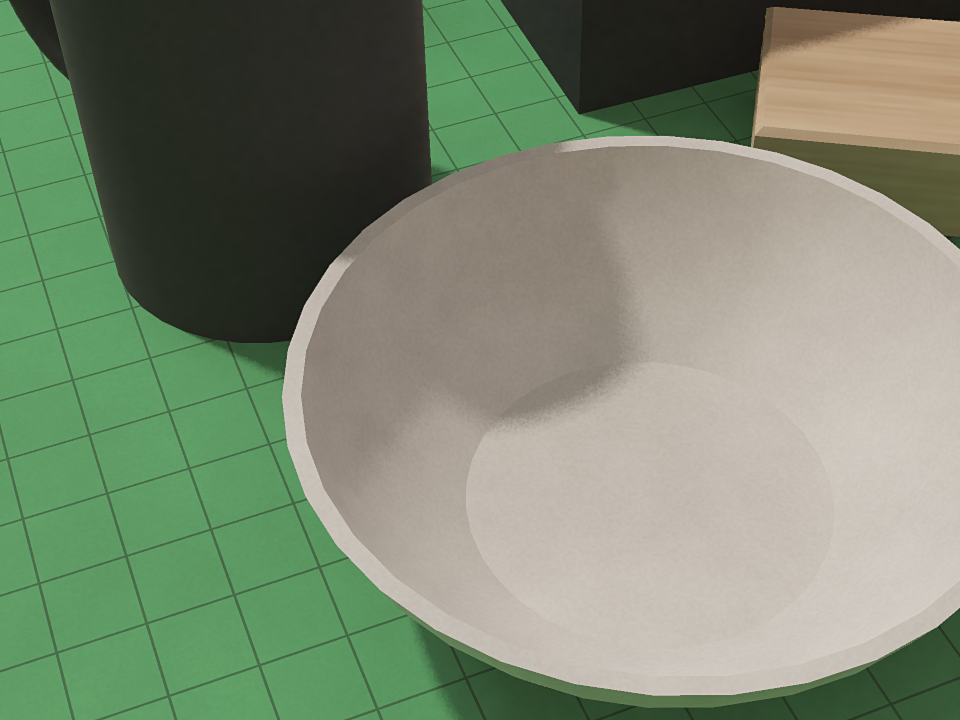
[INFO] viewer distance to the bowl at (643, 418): 0.29 m
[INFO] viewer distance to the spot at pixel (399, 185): 0.30 m
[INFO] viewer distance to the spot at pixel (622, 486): 0.28 m
